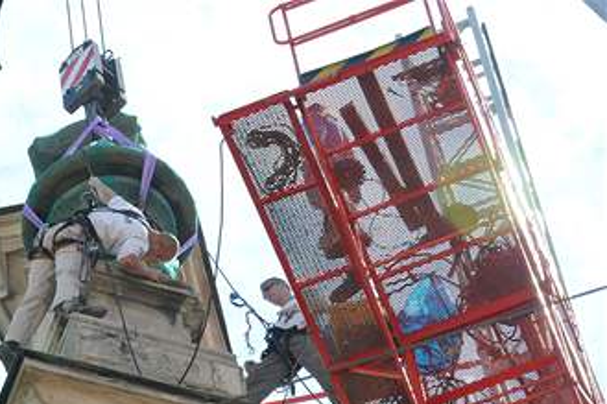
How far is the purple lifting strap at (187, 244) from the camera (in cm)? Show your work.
Opposite edges: (199, 230), (176, 256)
Real size ≈ 23.9 cm
Apparent size = √((199 - 176)² + (256 - 230)²) = 35 px
Focal length ≈ 2350 px
Distance from the camera = focal length × real size / apparent size = 2350 × 23.9 / 35 = 1604.7 cm
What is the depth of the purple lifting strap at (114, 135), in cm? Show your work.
Opposite edges: (96, 120), (135, 147)
Real size ≈ 35.6 cm
Apparent size = √((135 - 96)² + (147 - 120)²) = 47 px
Distance from the camera = focal length × real size / apparent size = 2350 × 35.6 / 47 = 1780.0 cm
